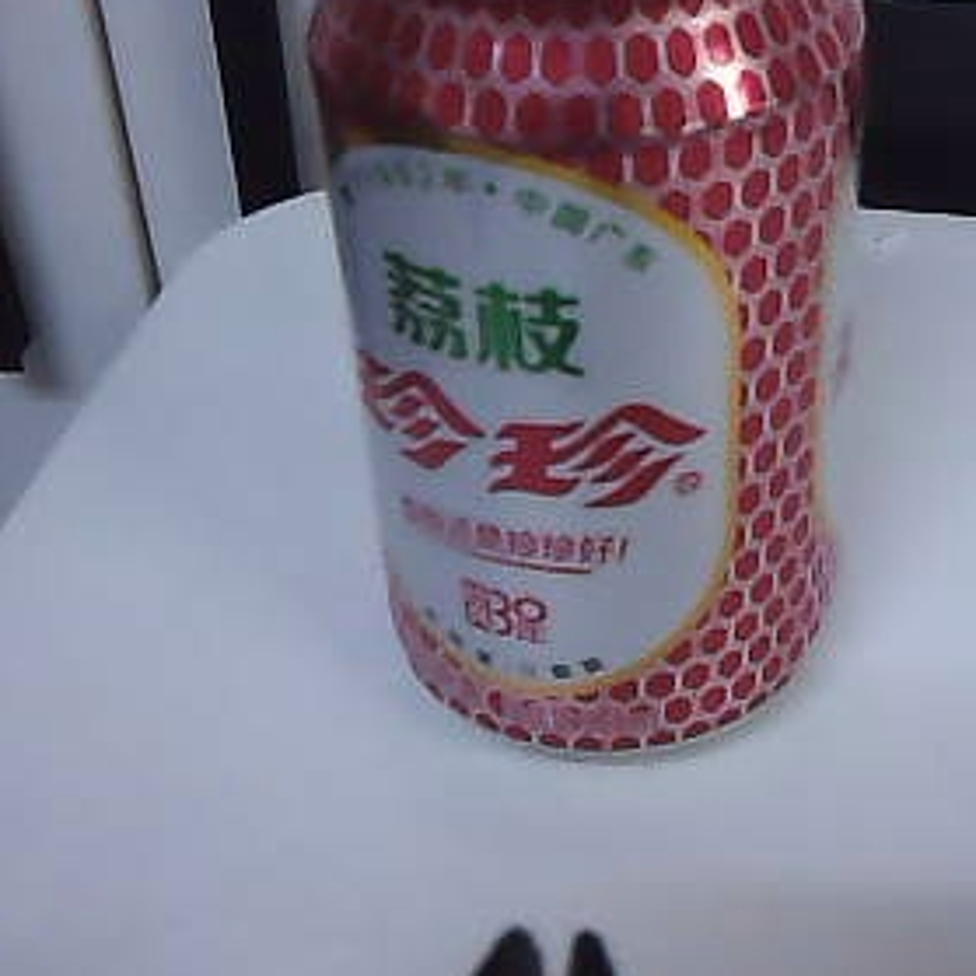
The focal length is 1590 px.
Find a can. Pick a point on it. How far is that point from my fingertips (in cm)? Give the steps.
Where the fingertips would meet: at (539, 964), depth ≈ 9.6 cm
Can: at (585, 19), depth ≈ 16.8 cm
Forward = object depth - fingertip depth = 16.8 - 9.6 = 7.2 cm
Right of the fingertips ≈ -0.2 cm
Down from the fingertips ≈ -7.2 cm
Total distance = √(forward² + right² + down²) = √(7.2² + (-0.2)² + (-7.2)²) = 10.2 cm
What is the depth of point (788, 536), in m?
0.22
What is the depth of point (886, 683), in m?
0.25
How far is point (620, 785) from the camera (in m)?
0.23
